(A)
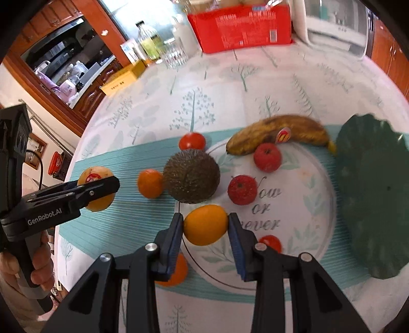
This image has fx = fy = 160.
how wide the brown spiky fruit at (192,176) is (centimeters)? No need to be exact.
6 cm

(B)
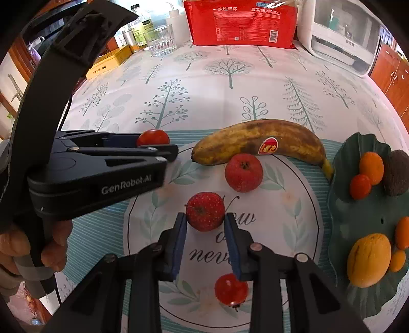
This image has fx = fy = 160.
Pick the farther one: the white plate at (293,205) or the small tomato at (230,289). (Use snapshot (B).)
the white plate

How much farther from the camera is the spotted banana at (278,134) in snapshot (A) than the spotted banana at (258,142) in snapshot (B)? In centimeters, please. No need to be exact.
3 cm

